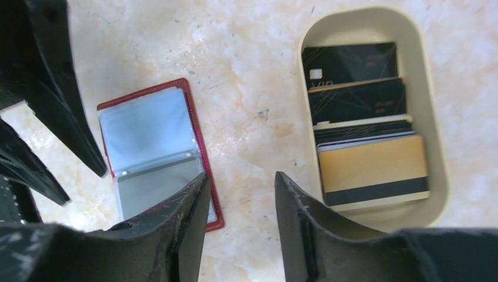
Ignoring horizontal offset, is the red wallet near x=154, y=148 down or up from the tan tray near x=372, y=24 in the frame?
Down.
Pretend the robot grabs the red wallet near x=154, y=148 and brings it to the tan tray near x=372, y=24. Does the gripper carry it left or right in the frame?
Right.
